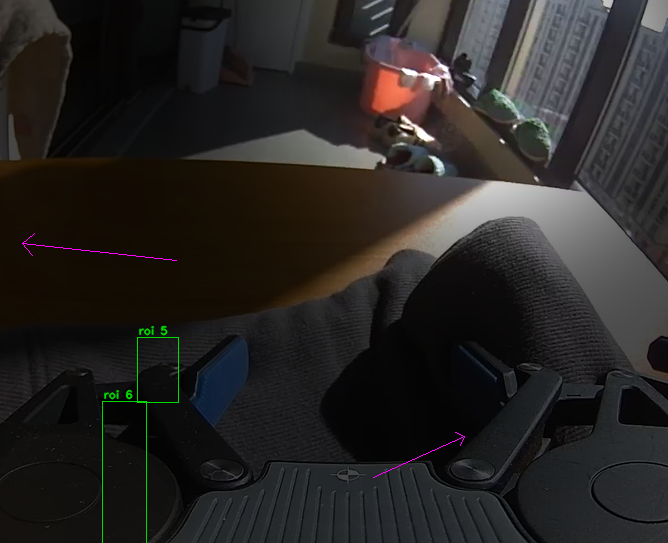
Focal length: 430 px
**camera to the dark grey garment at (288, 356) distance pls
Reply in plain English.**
Approximately 17.7 cm.

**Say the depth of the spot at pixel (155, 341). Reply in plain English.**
That's 15.9 cm.

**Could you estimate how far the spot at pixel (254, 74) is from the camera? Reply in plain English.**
212.6 cm or so.

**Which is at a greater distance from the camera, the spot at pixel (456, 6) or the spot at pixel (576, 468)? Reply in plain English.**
That's the spot at pixel (456, 6).

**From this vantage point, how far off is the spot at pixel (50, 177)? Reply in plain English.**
The depth is 24.6 cm.

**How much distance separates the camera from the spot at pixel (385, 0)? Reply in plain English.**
It's roughly 210.1 cm from the lens.

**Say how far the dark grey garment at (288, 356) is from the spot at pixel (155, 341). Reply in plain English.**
Close to 5.5 cm.

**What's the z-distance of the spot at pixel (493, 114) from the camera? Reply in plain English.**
Depth: 162.5 cm.

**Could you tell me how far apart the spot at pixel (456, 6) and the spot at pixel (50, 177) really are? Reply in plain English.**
About 254.4 cm, straight-line.

